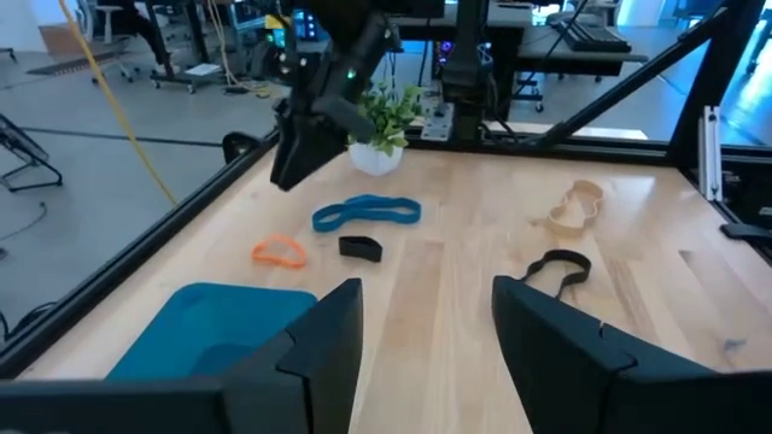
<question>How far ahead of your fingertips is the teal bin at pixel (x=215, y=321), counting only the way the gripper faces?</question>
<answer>around 19.7cm</answer>
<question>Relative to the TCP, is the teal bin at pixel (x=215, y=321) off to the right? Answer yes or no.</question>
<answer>no</answer>
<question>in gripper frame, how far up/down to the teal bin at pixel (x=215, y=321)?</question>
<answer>down by 14.6cm</answer>
